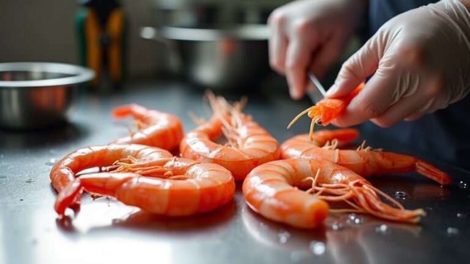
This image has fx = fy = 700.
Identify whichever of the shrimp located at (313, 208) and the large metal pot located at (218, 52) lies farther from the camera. The large metal pot sits farther back.
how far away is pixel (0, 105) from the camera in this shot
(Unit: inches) Estimated at 32.0 inches.
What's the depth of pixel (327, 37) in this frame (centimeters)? The depth is 93.8 centimeters.
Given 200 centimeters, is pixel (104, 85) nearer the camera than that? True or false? True
